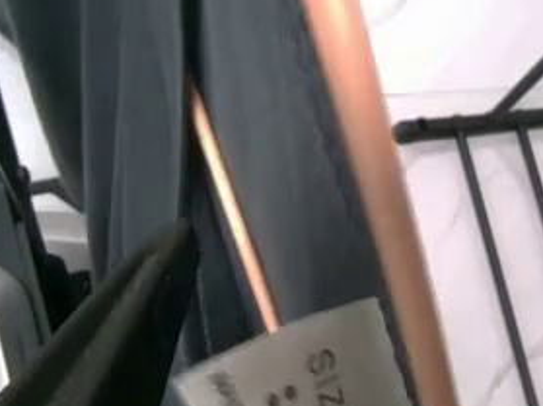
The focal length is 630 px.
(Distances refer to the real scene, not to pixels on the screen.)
- How far is the point at 16,296 to the point at 487,405? Roughly is fine. Reply in plain English.
- ~0.95 m
- How far is the point at 528,304 to the point at 524,171? Roughly is fine. Reply in plain English.
- ~0.28 m
- How far is the point at 501,125 to the point at 471,154? Roughly is fine. Reply in plain English.
- ~0.08 m
- Who's closer to the camera, the point at 487,405 or the point at 16,296? Reply in plain English.
- It looks like the point at 16,296 is nearer.
- what depth is the point at 462,245 at
Roughly is fine. Reply in plain English.
- The camera is 1.17 m from the point at 462,245.
